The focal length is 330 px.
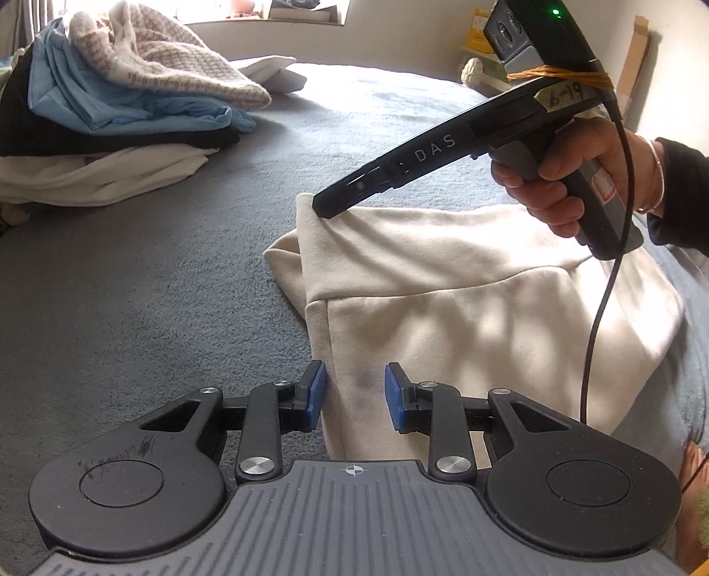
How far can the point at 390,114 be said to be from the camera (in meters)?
0.532

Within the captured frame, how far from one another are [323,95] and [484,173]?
1.127 ft

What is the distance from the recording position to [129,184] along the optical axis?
25.0 centimetres

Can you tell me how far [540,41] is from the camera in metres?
0.112

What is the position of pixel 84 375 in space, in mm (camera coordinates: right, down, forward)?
(-157, 49, 140)

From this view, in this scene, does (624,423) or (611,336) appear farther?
(611,336)

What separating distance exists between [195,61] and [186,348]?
0.404 meters

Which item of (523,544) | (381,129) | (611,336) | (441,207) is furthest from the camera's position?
(381,129)

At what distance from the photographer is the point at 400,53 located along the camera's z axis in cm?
144.9

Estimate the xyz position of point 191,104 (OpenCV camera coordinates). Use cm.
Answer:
(-18.2, -20.6, 29.3)

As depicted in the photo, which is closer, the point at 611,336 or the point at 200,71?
the point at 611,336

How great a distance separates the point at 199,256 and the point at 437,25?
1.933 metres

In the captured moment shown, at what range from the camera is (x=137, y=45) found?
27.9 centimetres

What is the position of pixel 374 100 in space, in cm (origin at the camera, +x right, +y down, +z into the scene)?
(3.8, -37.9, 58.5)

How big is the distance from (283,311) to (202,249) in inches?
3.26

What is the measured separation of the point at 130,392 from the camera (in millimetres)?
144

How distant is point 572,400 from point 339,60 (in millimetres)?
1765

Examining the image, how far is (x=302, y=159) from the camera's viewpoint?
1.123 ft

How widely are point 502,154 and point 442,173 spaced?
22.0 cm

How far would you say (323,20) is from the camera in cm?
128.6

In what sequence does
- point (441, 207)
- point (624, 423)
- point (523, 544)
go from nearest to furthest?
1. point (523, 544)
2. point (624, 423)
3. point (441, 207)

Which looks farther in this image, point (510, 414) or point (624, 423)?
point (624, 423)

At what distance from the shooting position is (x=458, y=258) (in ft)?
0.725
